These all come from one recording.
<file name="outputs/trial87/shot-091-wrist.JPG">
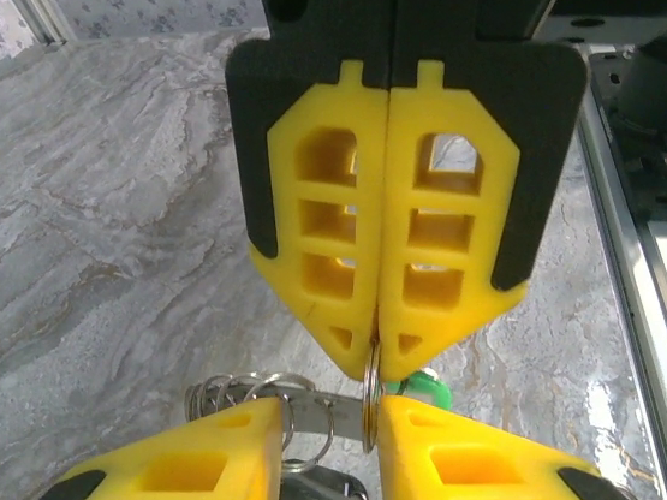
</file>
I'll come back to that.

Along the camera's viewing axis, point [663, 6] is 9 cm out.
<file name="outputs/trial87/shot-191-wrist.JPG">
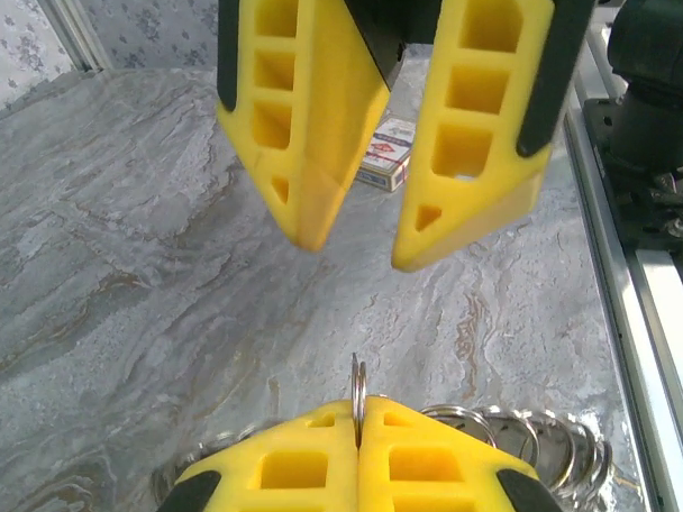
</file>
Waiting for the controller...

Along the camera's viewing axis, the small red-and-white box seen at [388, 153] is 39 cm out.
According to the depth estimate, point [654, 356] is 25 cm from the camera.
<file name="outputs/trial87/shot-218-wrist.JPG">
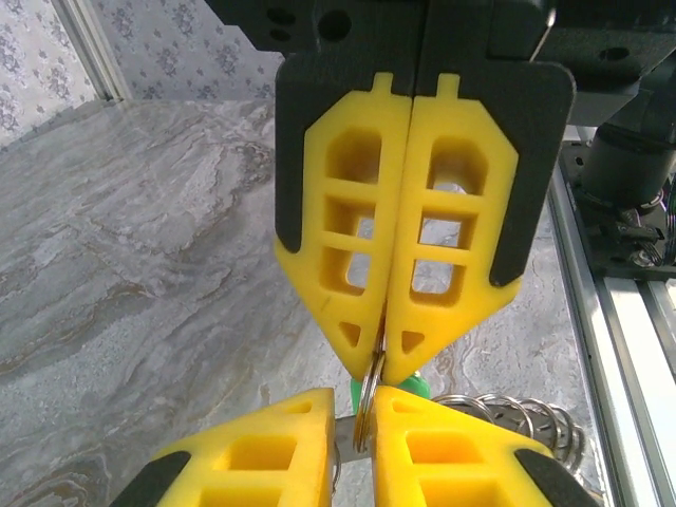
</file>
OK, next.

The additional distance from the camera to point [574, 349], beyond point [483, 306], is 19 cm.
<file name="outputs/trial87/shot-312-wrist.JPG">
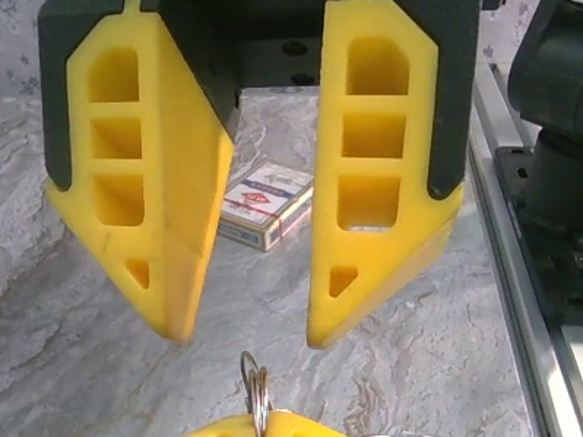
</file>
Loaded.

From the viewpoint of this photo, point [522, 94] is 36 cm away.
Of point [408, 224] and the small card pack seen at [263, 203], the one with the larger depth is the small card pack seen at [263, 203].
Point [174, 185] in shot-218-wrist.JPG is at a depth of 47 cm.
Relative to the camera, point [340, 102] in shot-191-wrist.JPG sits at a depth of 11 cm.
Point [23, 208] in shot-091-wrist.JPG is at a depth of 42 cm.
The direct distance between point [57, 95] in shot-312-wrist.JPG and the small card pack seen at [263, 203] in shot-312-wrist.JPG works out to 31 cm.
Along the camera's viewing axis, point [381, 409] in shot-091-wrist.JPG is 9 cm out.
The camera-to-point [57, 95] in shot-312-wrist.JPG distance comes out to 11 cm.
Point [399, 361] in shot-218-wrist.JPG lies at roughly 9 cm from the camera.
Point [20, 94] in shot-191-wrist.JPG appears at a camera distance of 66 cm.
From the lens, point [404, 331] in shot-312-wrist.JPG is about 34 cm away.
